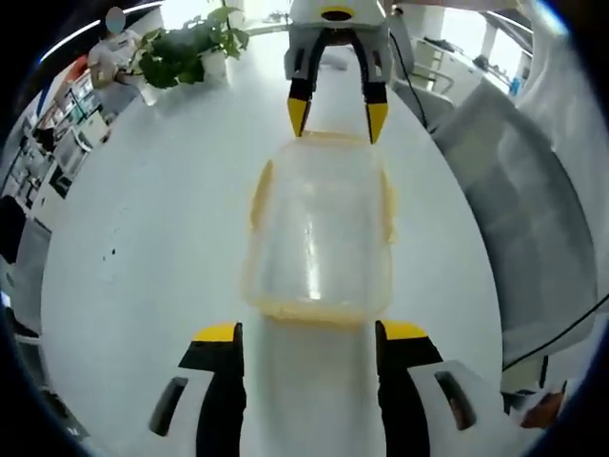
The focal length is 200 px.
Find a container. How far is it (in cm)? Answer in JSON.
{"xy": [318, 264], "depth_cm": 21.3}
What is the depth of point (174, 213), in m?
0.25
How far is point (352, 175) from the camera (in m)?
0.27
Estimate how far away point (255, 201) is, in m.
0.25
